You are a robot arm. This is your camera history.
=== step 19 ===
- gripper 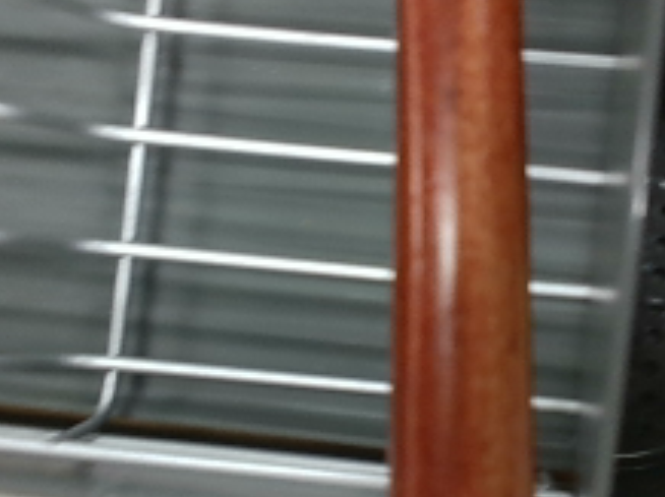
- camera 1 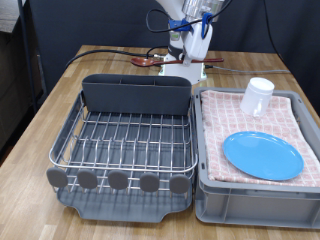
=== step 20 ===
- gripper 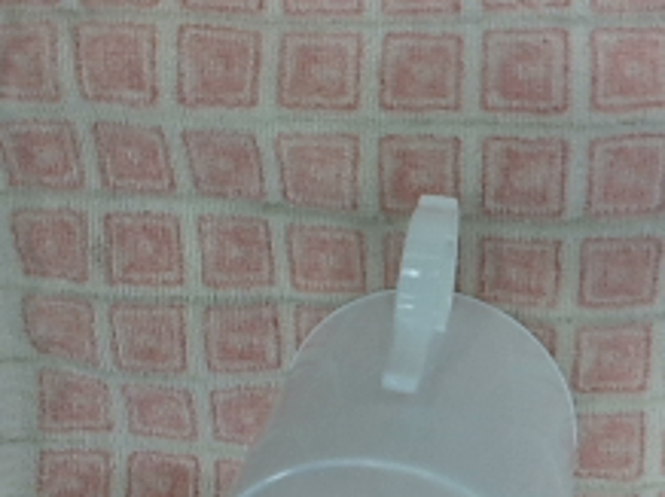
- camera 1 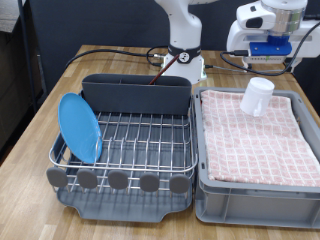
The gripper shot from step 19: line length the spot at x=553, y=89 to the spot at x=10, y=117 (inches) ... 5.6
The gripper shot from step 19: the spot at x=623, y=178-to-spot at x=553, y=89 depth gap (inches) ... 3.7
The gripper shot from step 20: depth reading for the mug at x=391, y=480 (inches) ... 5.9
